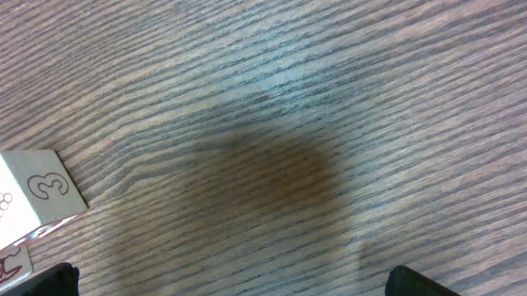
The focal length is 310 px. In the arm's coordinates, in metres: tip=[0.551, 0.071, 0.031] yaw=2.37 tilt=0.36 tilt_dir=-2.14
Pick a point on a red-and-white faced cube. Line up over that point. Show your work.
Red-and-white faced cube: at (11, 198)
Going straight down, the gripper lands at: (246, 245)
Error right in the image ≈ -0.082 m
Error up in the image ≈ 0.022 m
Image right, in the arm's axes = (cos(yaw), sin(yaw)) = (cos(2.37), sin(2.37)) = (-0.717, 0.697)
Image up, in the arm's axes = (-sin(yaw), cos(yaw)) = (-0.697, -0.717)
Move = error right × image right + error up × image up = -0.082 × (-0.717, 0.697) + 0.022 × (-0.697, -0.717) = (0.043, -0.073) m
New position = tip + move = (0.551, 0.071) + (0.043, -0.073) = (0.594, -0.002) m
Distance to move = √(0.043² + (-0.073)²) = 0.085 m
Lined up before the move (within 0.02 m)? 0.085 ≥ 0.02, so no
